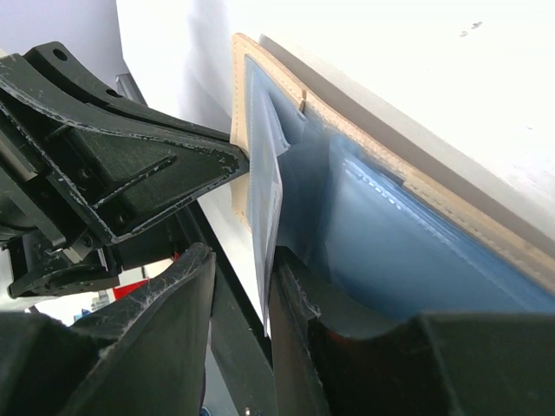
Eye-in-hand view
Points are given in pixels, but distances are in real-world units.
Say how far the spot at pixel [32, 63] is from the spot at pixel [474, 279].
I get 20.6 cm.
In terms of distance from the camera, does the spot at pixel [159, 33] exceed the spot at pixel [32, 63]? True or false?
true
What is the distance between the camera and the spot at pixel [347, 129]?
Roughly 11.3 cm.
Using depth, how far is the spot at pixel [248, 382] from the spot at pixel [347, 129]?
~24.8 cm
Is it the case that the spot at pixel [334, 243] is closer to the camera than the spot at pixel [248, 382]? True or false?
true
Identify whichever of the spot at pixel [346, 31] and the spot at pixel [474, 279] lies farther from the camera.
The spot at pixel [346, 31] lies farther out.
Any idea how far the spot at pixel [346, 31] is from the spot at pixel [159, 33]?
23.6 cm or so.
